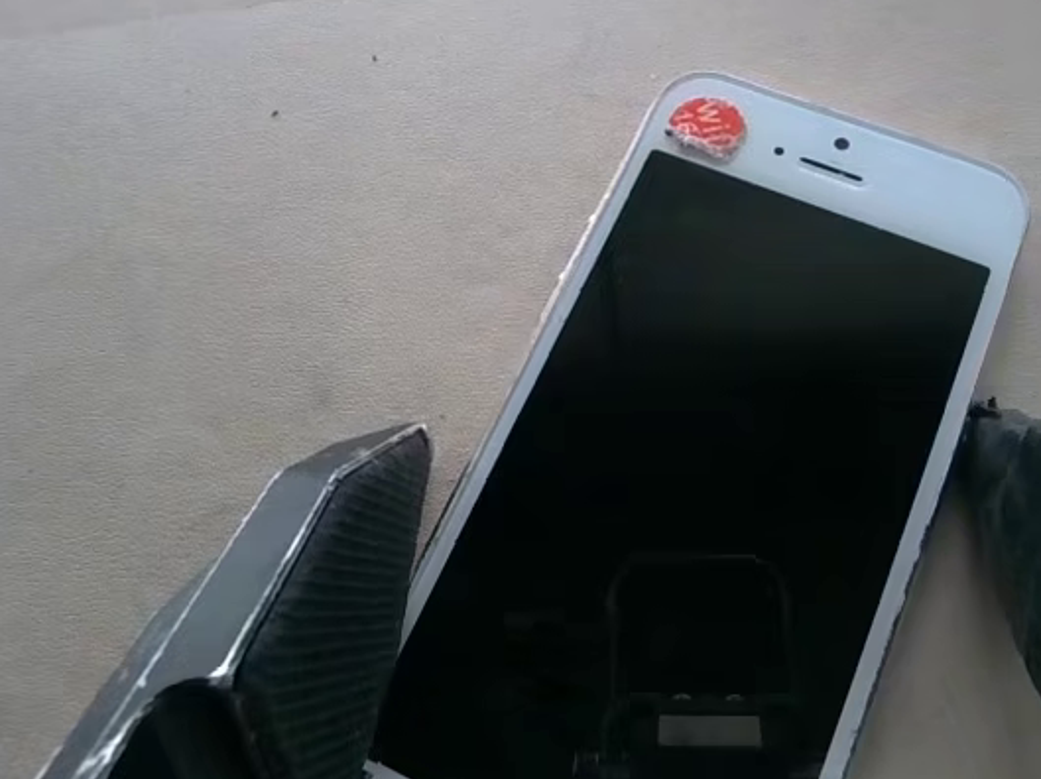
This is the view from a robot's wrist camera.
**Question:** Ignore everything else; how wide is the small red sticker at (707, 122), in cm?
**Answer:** ~1.1 centimeters.

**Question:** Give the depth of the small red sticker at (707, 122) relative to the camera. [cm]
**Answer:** ~12.1 centimeters.

